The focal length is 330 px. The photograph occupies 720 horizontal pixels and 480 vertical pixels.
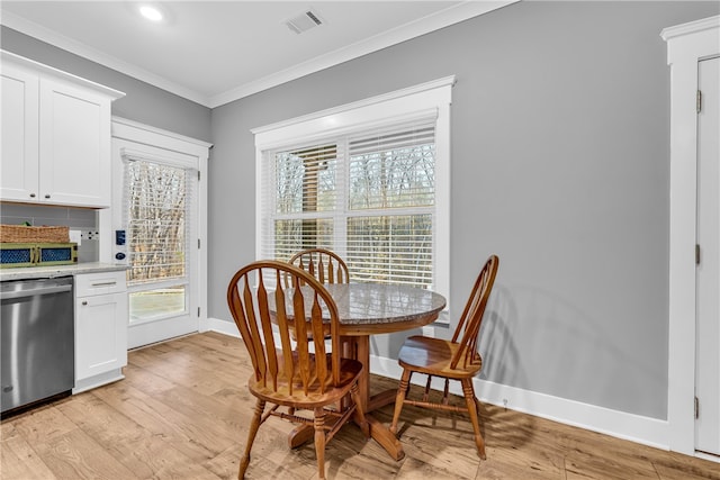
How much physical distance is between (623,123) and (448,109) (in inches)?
41.0

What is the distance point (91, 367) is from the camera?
239 centimetres

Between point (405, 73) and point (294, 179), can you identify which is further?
point (294, 179)

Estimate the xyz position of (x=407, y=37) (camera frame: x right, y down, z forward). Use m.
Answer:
(0.37, -1.58, 2.58)

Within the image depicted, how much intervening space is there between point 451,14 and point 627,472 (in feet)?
9.51

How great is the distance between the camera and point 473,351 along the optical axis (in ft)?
5.82

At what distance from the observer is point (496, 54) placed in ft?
7.32

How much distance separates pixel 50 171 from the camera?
2.46 meters

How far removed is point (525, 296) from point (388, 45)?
7.16 ft

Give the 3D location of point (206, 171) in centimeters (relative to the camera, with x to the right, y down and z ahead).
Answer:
(-181, -81, 389)

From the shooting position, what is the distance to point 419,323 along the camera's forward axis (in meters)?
1.55

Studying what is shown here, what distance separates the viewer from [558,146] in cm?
204

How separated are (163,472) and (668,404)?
259 centimetres

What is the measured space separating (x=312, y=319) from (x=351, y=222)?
1.69 meters

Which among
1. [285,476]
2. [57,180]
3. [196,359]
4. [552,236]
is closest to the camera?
[285,476]

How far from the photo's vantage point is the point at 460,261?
7.82 ft

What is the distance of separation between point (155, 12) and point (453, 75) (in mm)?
2197

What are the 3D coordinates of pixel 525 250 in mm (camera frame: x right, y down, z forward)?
(1078, 66, 2146)

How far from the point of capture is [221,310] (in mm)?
3801

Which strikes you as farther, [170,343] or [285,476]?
[170,343]

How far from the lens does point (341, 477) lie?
5.03ft

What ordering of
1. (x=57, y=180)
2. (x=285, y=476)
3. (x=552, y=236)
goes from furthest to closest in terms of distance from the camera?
(x=57, y=180) → (x=552, y=236) → (x=285, y=476)

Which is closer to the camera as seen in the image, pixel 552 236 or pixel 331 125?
pixel 552 236
